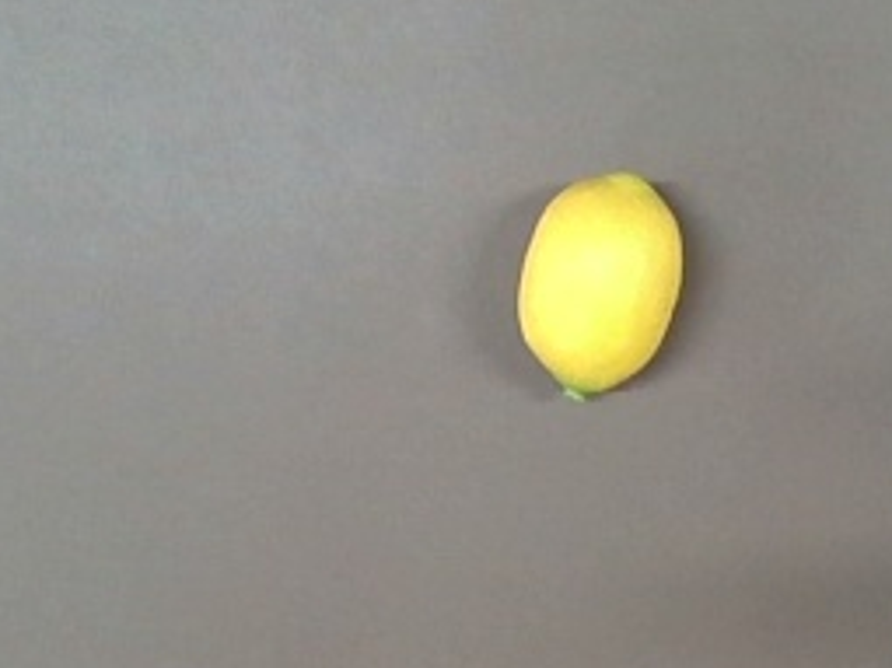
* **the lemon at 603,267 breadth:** 6.1 cm
